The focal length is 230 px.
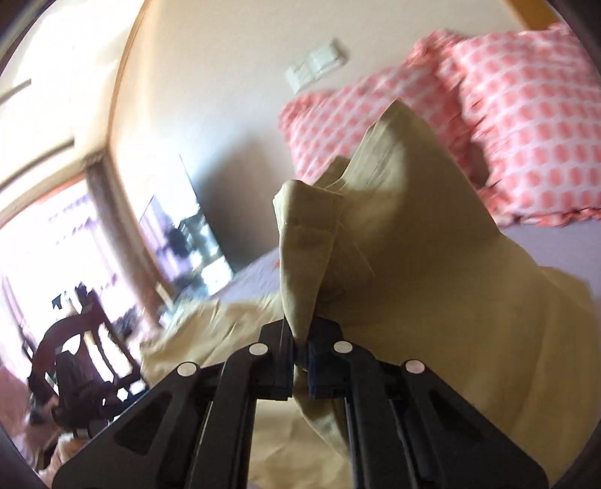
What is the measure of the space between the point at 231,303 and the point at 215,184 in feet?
2.502

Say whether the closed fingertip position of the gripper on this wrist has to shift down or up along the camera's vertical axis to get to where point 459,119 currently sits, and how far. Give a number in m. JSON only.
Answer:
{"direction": "up", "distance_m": 0.301}

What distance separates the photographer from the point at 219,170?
959 mm

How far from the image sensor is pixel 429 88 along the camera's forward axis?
343mm

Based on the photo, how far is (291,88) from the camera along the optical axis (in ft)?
1.916

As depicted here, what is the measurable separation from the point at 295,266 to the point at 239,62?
87.2 cm

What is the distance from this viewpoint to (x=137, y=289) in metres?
2.657

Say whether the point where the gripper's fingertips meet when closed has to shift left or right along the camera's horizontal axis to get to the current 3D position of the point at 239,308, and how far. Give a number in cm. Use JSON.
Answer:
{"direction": "left", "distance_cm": 10.8}

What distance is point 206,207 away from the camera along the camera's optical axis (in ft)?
3.108

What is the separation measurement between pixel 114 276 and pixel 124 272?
0.472 m

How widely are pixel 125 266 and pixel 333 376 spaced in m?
3.570

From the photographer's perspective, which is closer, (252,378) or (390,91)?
(252,378)

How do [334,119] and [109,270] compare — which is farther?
[109,270]

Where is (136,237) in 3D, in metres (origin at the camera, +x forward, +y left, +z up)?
(2.788, 2.411, 0.111)

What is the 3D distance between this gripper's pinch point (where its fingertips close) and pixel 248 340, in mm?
210

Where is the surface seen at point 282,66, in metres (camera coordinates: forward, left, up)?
(0.555, 0.055, 0.545)

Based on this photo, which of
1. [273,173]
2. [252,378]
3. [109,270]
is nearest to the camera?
[252,378]

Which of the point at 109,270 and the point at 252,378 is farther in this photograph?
the point at 109,270

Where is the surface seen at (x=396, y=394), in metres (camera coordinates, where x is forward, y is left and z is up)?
(0.060, -0.032, -0.050)

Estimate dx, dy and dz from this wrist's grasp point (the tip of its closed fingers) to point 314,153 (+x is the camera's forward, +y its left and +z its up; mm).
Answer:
(406, -34, 258)

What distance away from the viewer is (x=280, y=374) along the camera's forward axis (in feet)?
0.223

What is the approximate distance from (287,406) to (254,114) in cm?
81.5

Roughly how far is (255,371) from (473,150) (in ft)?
1.799

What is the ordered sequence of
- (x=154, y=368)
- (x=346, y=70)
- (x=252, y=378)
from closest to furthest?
(x=252, y=378) < (x=154, y=368) < (x=346, y=70)

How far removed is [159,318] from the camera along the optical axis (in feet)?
7.722

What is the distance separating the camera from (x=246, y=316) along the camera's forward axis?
0.355 metres

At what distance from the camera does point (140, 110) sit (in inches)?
47.43
